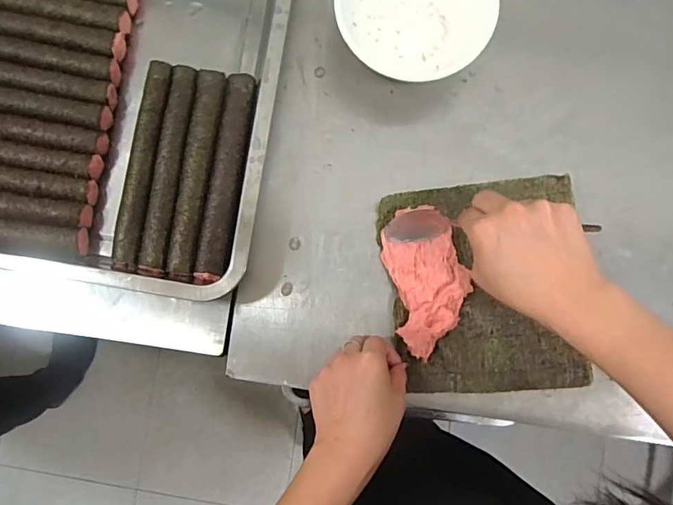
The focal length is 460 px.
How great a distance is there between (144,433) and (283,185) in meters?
0.91

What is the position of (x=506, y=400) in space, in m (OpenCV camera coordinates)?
(0.156, 0.141, 0.449)

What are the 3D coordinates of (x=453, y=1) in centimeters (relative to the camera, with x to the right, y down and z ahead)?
(10.8, -24.0, 48.8)

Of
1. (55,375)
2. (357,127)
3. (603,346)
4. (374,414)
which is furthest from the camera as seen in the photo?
(55,375)

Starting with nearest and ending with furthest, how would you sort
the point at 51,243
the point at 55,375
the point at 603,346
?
the point at 603,346 → the point at 51,243 → the point at 55,375

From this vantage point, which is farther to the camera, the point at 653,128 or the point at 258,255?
the point at 653,128

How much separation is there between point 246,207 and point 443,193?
0.643 ft

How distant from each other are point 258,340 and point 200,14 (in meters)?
0.34

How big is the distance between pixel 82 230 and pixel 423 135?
0.35 metres

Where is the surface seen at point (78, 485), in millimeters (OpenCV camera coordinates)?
(-658, 596, 1052)

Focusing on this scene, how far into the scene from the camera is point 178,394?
43.84 inches

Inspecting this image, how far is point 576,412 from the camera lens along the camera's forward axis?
457 millimetres

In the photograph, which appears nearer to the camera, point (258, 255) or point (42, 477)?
point (258, 255)

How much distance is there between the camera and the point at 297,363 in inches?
17.18

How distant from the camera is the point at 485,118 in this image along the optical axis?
49.6 cm

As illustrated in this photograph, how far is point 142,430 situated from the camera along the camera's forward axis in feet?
3.52

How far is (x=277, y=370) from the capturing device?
432 millimetres

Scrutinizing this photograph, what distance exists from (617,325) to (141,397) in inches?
42.39

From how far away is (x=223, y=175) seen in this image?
434 mm

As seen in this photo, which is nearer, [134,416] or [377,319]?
[377,319]

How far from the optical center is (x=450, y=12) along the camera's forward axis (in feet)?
1.61

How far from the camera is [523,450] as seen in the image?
3.773 feet

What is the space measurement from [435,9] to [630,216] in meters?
0.28
